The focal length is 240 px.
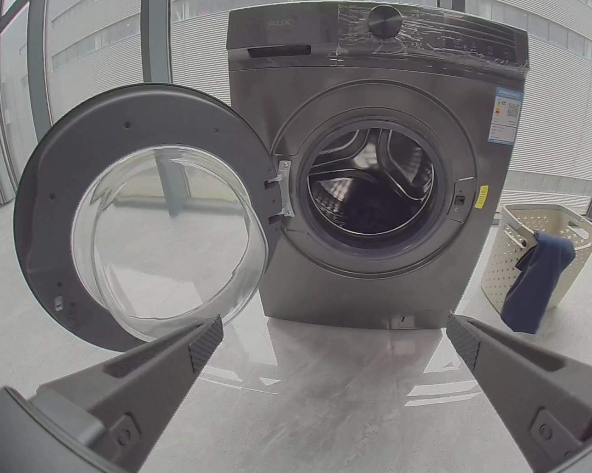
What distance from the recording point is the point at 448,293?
574mm

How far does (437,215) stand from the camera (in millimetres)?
462

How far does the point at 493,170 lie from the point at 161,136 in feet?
1.939

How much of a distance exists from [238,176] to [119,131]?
7.75 inches

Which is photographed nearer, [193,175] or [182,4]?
[193,175]

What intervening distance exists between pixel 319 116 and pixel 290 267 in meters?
0.378

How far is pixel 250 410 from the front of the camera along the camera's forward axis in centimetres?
54.7

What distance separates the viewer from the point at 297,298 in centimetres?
69.0

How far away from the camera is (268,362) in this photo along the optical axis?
66.0 centimetres

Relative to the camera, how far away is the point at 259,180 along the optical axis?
0.424 meters

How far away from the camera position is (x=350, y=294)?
0.637 meters

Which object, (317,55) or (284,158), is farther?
(284,158)

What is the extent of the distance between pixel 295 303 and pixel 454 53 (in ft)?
2.348

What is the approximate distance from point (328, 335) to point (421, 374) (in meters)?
0.296

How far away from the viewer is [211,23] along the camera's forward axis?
2.968 feet

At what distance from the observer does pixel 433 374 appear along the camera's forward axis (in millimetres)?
563

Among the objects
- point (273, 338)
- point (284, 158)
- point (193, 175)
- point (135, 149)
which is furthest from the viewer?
point (273, 338)

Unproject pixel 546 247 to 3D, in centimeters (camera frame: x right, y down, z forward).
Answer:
(65.8, 5.9, 43.2)

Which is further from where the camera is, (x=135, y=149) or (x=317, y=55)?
(x=317, y=55)

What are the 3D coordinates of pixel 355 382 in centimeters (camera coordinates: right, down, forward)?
(14.7, 40.0, 58.8)

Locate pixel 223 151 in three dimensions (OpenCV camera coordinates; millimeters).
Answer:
(-117, -129, 354)

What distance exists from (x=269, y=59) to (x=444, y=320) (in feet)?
2.700

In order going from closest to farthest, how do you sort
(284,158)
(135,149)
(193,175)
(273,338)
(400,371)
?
1. (135,149)
2. (193,175)
3. (284,158)
4. (400,371)
5. (273,338)
